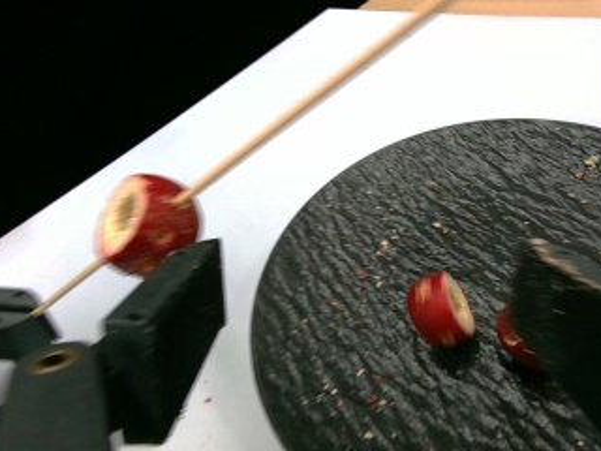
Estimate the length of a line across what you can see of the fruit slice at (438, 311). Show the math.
True span ≈ 2.2 cm
Opposite edges: (414, 324), (464, 298)
Span in pixels = √((464 − 414)² + (324 − 298)²) = 56 px
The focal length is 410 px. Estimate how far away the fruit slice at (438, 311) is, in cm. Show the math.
Distance = focal length × true span / span in pixels = 410 × 2.2 / 56 = 16.1 cm
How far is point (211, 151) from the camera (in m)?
0.385
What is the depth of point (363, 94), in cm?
35.2
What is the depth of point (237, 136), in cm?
38.6
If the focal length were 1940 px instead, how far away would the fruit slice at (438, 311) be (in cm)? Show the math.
Distance = focal length × true span / span in pixels = 1940 × 2.2 / 56 = 76.2 cm
